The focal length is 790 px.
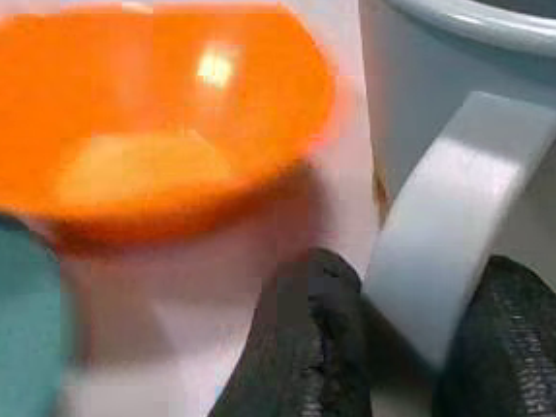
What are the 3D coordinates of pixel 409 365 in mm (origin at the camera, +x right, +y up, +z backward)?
(14, -17, -82)

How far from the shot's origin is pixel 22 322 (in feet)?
0.866

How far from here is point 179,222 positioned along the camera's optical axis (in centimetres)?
30.9

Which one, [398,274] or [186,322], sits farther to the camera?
[186,322]

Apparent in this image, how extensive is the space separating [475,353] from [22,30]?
36.2 centimetres

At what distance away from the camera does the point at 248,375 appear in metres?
0.070

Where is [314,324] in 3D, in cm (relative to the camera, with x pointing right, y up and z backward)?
(0.4, -1.1, -7.4)

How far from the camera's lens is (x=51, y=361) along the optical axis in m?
0.244

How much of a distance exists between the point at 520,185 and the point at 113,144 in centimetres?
32.5

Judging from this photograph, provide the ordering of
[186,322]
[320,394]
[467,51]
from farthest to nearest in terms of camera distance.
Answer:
[186,322]
[467,51]
[320,394]

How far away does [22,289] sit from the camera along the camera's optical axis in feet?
0.901

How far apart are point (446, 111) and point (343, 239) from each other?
23.4 centimetres

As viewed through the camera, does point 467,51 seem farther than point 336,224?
No

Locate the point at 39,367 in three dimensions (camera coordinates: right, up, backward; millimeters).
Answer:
(-71, -48, -242)

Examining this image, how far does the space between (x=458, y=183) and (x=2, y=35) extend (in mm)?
345

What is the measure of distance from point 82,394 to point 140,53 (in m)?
0.186

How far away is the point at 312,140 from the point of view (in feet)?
0.961

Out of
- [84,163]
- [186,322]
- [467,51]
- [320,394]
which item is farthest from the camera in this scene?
[84,163]

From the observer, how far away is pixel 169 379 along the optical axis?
278mm

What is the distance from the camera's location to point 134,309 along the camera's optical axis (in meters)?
0.306

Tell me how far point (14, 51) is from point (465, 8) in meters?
0.332

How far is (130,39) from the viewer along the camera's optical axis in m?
0.397

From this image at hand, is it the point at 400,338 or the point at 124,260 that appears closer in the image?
the point at 400,338
